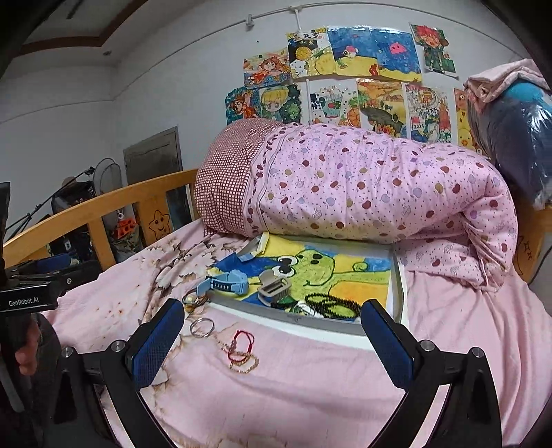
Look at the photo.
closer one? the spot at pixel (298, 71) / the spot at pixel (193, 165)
spot at pixel (298, 71)
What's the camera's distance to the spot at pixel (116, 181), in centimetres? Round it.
168
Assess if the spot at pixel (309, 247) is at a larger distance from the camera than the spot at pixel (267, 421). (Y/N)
Y
